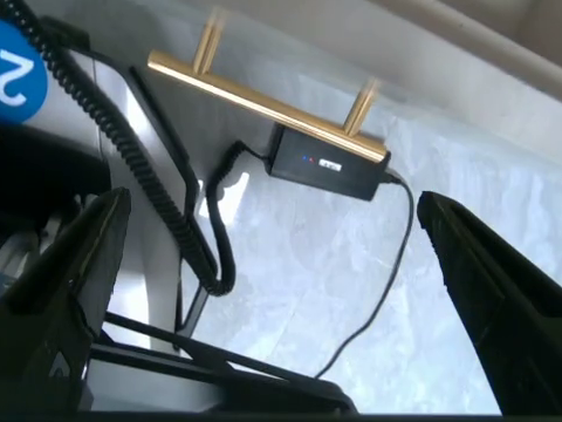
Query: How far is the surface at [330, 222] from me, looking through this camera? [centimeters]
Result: It's 71.4 cm away.
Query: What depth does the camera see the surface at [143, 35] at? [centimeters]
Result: 55.7 cm or so.
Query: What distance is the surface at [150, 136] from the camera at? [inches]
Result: That's 14.6 in.
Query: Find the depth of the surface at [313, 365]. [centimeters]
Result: Depth: 89.7 cm.
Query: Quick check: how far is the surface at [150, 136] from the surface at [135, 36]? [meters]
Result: Approximately 0.280 m.
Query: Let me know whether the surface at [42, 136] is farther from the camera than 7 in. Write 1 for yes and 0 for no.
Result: 1
